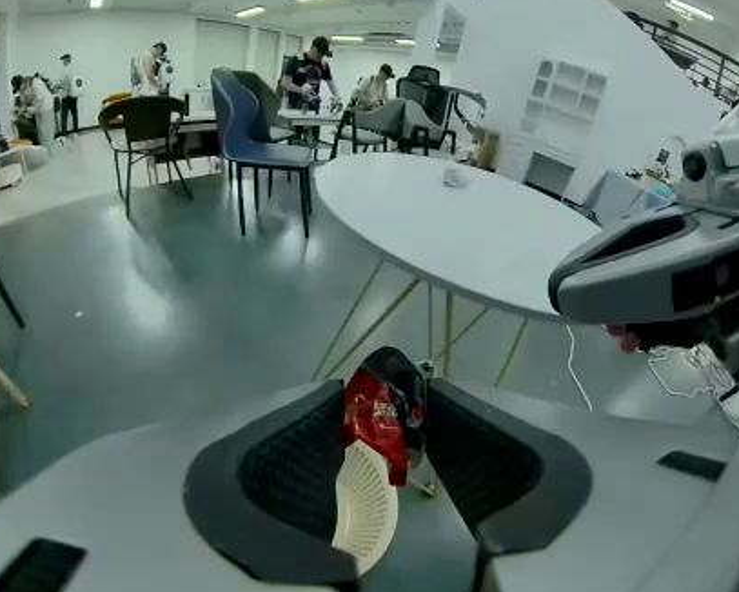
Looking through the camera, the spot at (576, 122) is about 266.7 centimetres away.
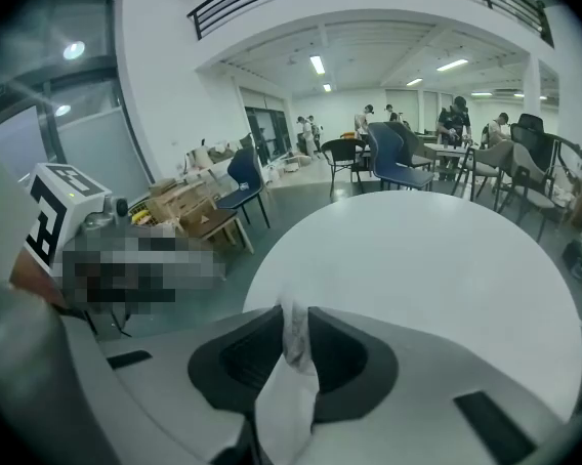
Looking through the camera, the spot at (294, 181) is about 287.1 centimetres away.
